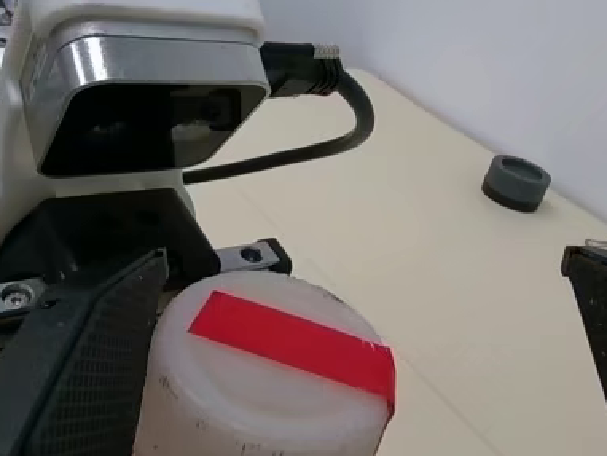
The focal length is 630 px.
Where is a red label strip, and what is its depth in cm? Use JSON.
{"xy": [244, 326], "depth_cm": 10.9}
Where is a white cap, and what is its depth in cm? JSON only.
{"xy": [255, 445], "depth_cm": 9.4}
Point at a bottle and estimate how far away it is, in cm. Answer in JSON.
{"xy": [270, 402], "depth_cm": 9.8}
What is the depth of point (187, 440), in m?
0.097
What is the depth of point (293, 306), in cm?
11.5
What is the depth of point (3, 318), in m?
0.136
